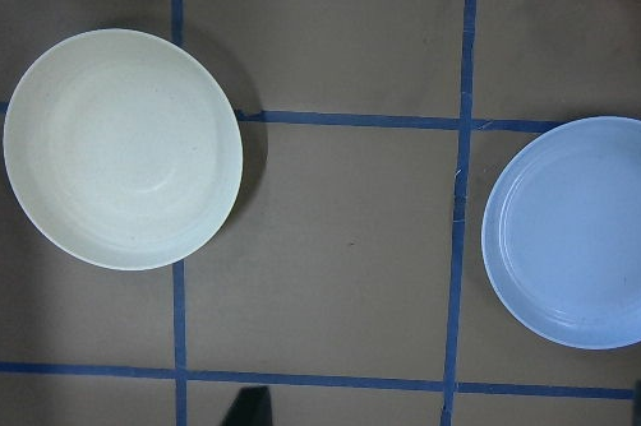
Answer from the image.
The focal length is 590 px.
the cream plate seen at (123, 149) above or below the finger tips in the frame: above
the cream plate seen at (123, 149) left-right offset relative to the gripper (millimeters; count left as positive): 256
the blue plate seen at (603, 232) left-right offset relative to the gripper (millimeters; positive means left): -160
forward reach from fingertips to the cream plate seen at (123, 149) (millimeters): 358
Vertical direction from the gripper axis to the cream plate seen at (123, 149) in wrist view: up
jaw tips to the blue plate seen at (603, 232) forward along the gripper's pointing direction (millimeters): 360
